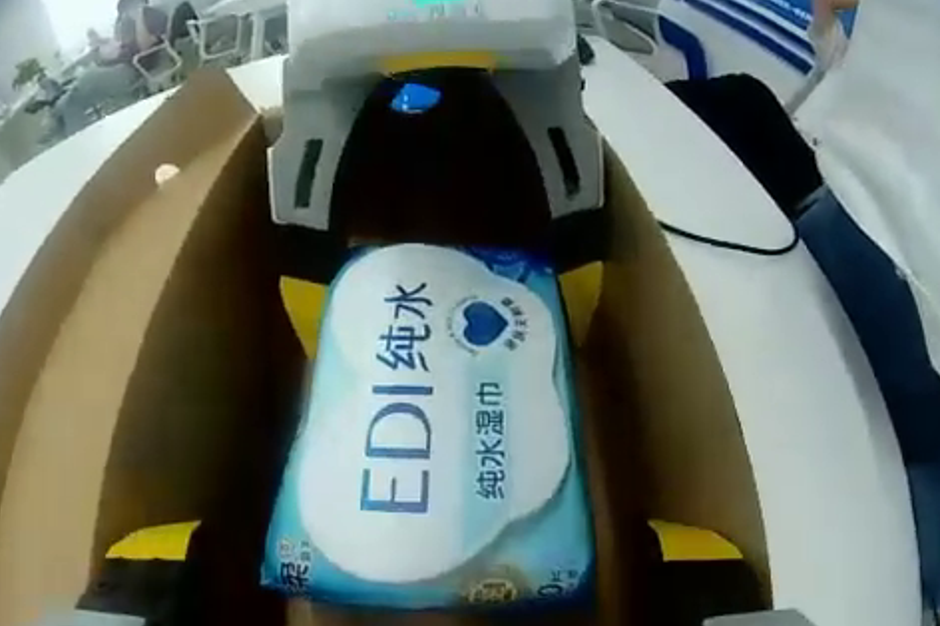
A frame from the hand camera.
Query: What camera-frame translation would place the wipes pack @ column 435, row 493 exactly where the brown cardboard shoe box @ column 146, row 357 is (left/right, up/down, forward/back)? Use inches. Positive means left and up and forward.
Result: [3.2, 1.3, 0.0]
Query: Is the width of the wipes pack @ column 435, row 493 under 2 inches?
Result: no
